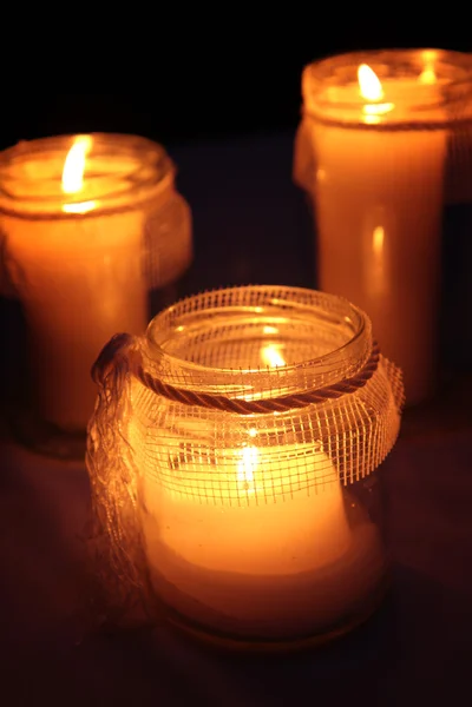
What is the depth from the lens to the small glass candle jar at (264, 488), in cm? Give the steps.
Opposite edges: (244, 285), (244, 647)
Physical size across the line of sight ~ 10.8 cm
Apparent size = 647 - 285 = 362 px
Focal length ~ 2070 px
Distance = focal length * physical size / apparent size = 2070 * 10.8 / 362 = 61.8 cm
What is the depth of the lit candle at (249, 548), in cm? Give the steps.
Opposite edges: (145, 556), (384, 557)
Physical size across the line of sight ~ 7.1 cm
Apparent size = sqrt((384 - 145)**2 + (557 - 556)**2) = 239 px
Distance = focal length * physical size / apparent size = 2070 * 7.1 / 239 = 61.5 cm
